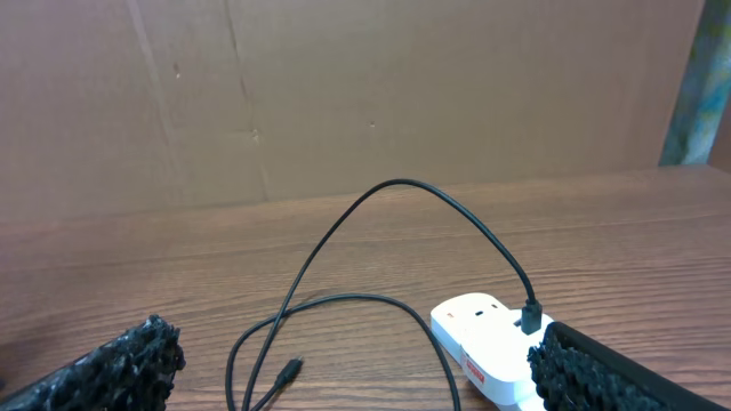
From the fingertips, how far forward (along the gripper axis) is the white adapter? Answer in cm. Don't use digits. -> thirteen centimetres
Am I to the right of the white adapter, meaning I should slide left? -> nope
